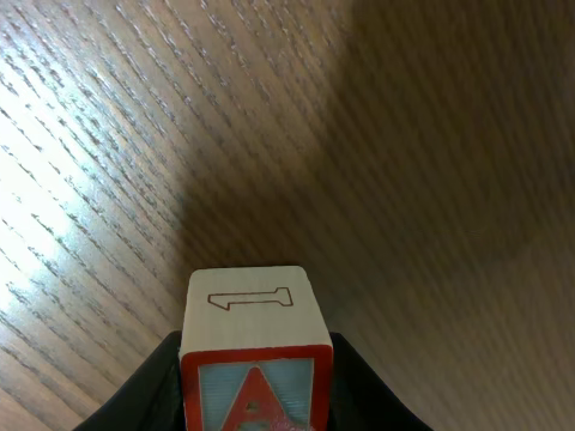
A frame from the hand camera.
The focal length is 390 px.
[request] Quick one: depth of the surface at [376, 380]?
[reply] Approximately 71 mm
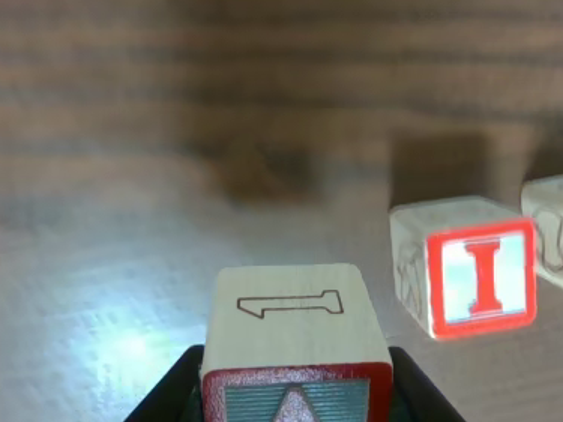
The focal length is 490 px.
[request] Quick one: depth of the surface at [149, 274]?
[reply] Approximately 148 mm
